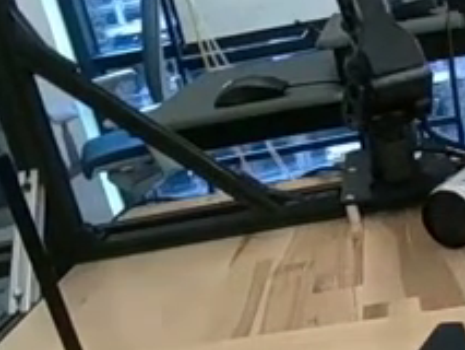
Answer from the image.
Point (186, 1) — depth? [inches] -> 137.3 inches
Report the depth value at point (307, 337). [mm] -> 420 millimeters
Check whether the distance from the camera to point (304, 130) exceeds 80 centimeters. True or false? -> True
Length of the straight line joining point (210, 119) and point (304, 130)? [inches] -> 5.9 inches
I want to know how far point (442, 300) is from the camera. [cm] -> 51.7 centimeters
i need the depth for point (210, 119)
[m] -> 1.194 meters
